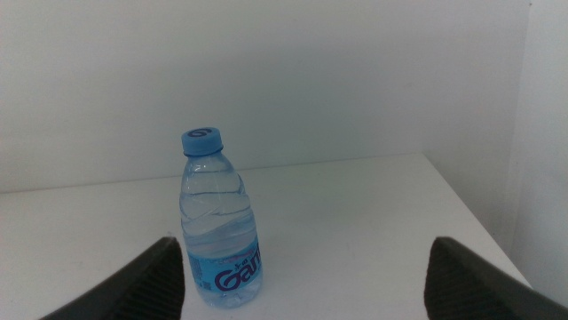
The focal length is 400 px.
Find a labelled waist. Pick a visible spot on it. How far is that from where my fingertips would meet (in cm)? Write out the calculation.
Where the fingertips would meet: pixel (303, 270), depth ≈ 11.9 cm
Labelled waist: pixel (222, 267), depth ≈ 34.6 cm
Forward = object depth - fingertip depth = 34.6 - 11.9 = 22.7 cm
Right of the fingertips ≈ -5.6 cm
Down from the fingertips ≈ 5.8 cm
Straight-line distance = sqrt(forward^2 + right^2 + down^2) = sqrt(22.7^2 + (-5.6)^2 + 5.8^2) = 24.1 cm
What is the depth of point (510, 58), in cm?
59.0
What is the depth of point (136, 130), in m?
0.64
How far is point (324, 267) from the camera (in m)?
0.41
